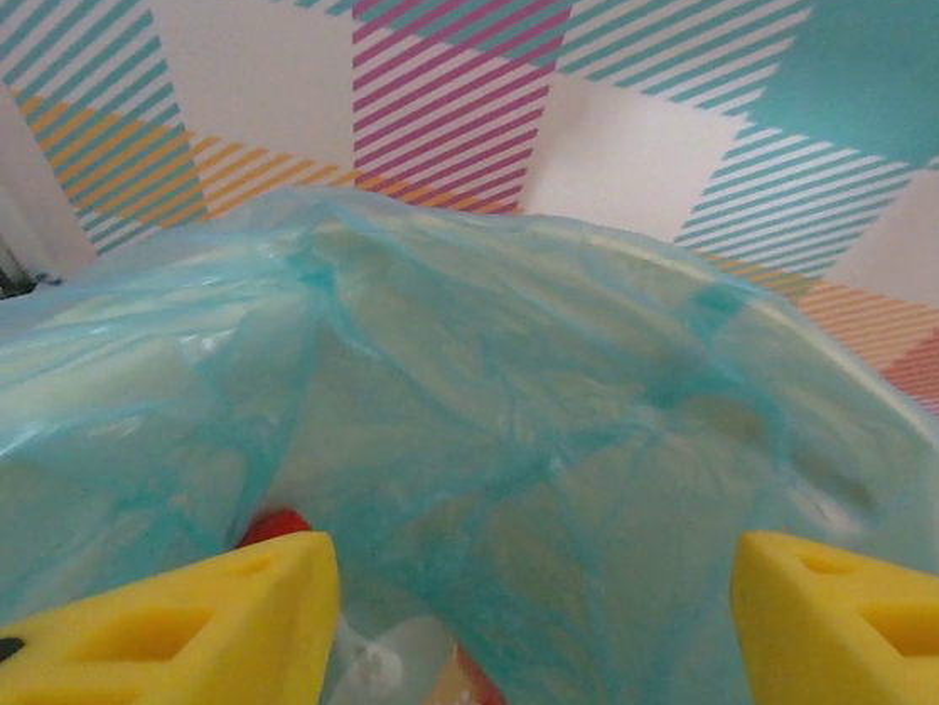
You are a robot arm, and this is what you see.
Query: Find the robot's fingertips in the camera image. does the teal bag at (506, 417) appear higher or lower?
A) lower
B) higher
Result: B) higher
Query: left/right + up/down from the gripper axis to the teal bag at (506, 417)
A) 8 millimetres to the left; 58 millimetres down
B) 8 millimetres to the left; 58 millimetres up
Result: A) 8 millimetres to the left; 58 millimetres down
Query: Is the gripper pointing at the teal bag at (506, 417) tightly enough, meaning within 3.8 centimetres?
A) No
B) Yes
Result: A) No
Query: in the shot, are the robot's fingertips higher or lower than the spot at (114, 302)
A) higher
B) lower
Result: B) lower
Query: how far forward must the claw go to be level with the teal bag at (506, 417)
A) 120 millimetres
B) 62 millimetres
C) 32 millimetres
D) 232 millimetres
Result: A) 120 millimetres
